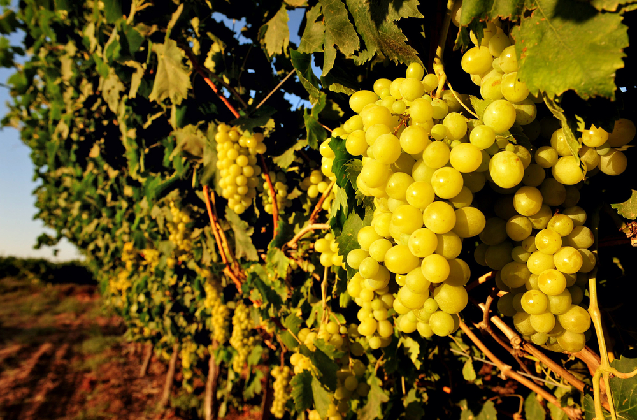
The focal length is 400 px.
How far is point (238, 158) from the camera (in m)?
0.74
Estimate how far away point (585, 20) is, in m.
0.29
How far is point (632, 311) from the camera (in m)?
0.48
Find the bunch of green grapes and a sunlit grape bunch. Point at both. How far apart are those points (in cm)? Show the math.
Bunch of green grapes: pixel (415, 204), depth ≈ 35.2 cm
Sunlit grape bunch: pixel (238, 165), depth ≈ 74.6 cm
Gap across the image ≈ 24.7 cm
Depth gap = 74.6 - 35.2 = 39.4 cm
Total distance = sqrt(gap across the image^2 + depth gap^2) = sqrt(24.7^2 + 39.4^2) = 46.5 cm
